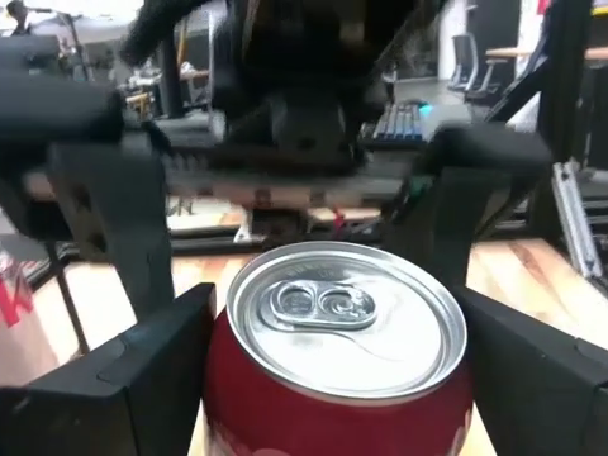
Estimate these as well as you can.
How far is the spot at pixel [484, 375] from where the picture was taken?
about 8.9 cm
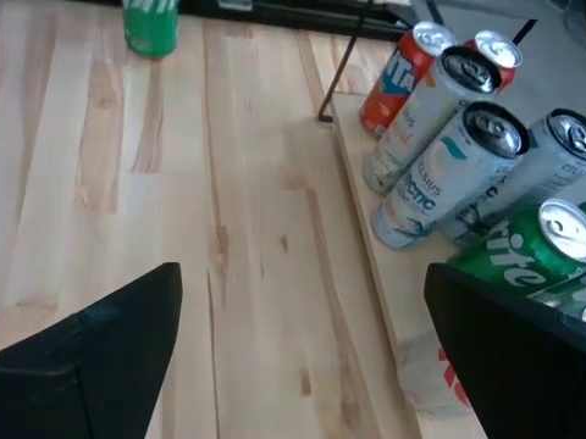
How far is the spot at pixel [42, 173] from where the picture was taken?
about 39.2 cm
